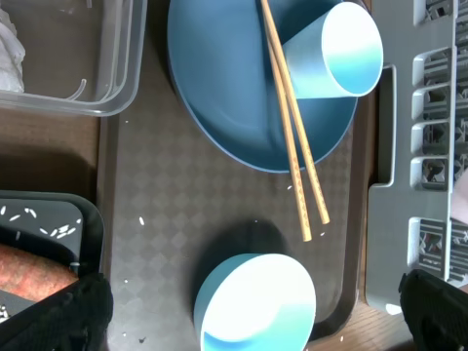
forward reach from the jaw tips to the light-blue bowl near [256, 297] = 163 mm
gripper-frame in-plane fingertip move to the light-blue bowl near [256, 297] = right 4 mm and down 180 mm
